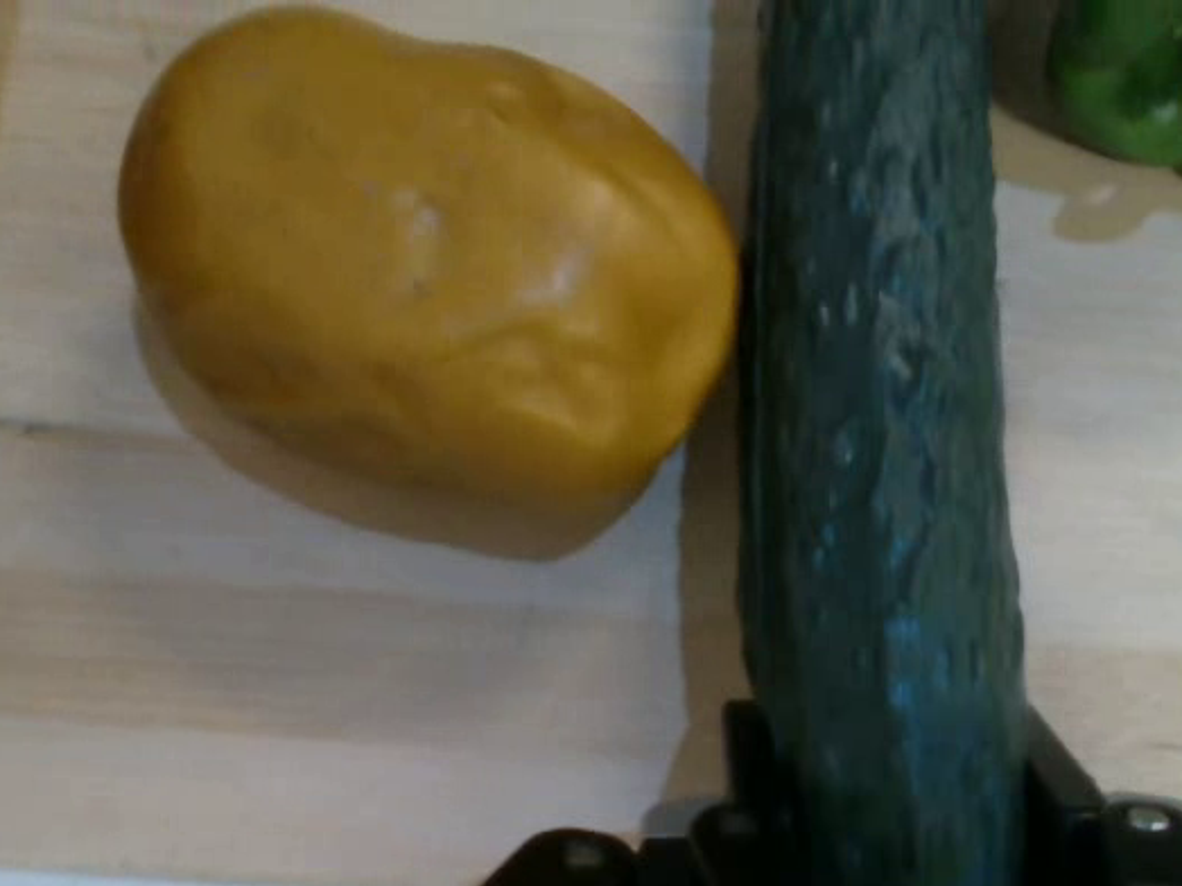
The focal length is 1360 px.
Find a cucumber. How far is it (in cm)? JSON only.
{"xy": [880, 566], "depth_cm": 15.4}
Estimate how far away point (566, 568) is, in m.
0.222
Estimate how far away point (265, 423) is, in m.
0.195
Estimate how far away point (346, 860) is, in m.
0.212
